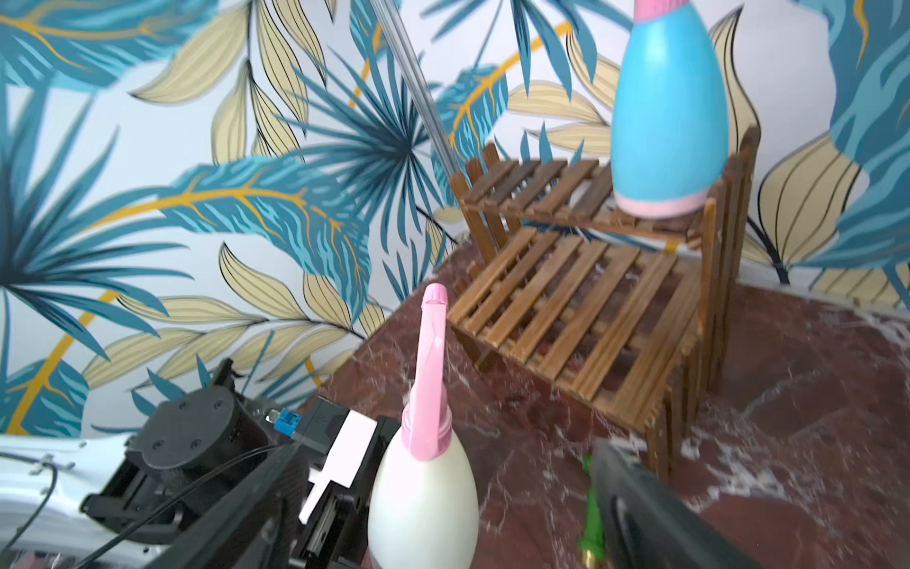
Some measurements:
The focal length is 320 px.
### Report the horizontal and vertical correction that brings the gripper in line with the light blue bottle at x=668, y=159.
It needs 16.5 centimetres to the right and 5.6 centimetres up.

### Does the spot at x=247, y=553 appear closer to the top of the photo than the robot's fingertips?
No.

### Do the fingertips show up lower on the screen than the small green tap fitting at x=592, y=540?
No.

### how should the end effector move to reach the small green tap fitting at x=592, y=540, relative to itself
Travel 15.5 centimetres to the right, 30.0 centimetres down and 12.9 centimetres forward.

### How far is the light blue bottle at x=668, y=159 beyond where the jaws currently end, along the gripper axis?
19.3 centimetres along the approach axis.

